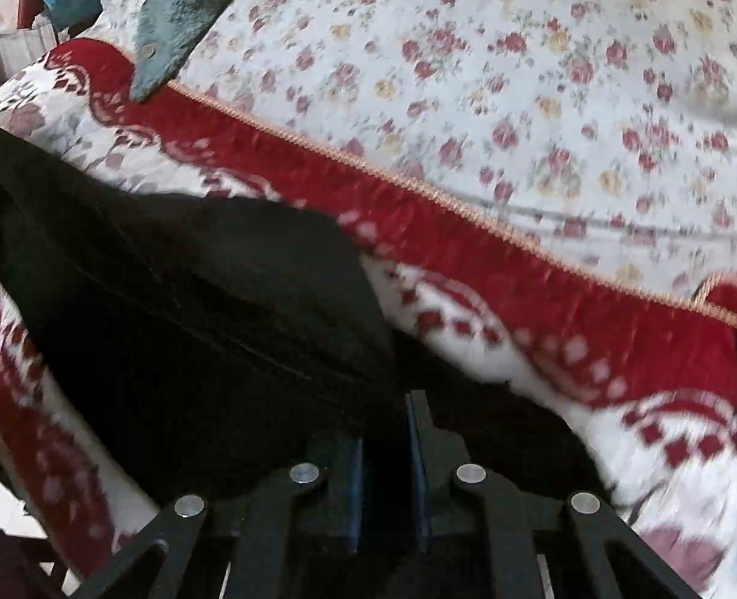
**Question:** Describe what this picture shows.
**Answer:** A black gripper reaches over a dark cloth item lying on a red and white patterned blanket, with a pale flowery sheet beyond it and a bit of teal fabric near the top left.

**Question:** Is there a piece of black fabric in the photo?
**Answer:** Yes, there is.

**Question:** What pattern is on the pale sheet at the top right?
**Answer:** It has a print of small pink, red and yellow flowers.

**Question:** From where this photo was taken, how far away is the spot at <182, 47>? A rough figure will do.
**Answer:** 44 centimetres

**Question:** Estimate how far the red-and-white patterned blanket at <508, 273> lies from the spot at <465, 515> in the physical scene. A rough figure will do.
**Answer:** 33 centimetres

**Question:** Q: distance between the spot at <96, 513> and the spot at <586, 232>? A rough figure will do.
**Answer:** 50 centimetres

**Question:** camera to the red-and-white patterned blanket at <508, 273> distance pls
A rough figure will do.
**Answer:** 36 centimetres

